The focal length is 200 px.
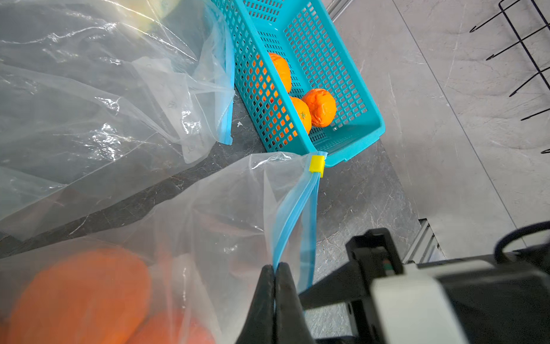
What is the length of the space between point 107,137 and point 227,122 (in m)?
0.116

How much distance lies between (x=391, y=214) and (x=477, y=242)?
0.309 metres

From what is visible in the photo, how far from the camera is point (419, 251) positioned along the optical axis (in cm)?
53.7

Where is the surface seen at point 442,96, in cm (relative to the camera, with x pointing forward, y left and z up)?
(56.4, -48.4, 20.5)

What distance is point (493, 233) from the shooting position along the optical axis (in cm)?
55.0

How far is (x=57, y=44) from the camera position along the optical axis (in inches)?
6.95

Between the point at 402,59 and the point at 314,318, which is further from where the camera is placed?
the point at 402,59

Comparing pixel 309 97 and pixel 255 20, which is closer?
pixel 309 97

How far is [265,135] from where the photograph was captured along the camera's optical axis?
307 mm

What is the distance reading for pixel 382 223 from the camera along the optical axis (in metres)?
0.467

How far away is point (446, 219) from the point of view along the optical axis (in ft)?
1.997

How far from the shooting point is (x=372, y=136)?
33.8 centimetres

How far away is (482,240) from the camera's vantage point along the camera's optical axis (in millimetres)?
569

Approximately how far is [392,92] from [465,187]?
33.9 centimetres

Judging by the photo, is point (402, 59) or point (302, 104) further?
point (402, 59)

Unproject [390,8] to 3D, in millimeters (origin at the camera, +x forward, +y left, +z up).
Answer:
(606, -363, 481)

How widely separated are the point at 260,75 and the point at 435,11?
2.023ft

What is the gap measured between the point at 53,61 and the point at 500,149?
844mm

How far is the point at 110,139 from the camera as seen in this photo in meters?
0.192

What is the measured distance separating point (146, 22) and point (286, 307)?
1.039 feet

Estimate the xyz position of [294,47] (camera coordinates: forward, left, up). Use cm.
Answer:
(47.0, -4.7, 28.2)

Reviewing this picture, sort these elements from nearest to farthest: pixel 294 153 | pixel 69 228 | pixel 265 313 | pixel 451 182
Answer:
pixel 265 313, pixel 69 228, pixel 294 153, pixel 451 182

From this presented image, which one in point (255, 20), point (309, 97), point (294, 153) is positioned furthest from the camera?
point (255, 20)
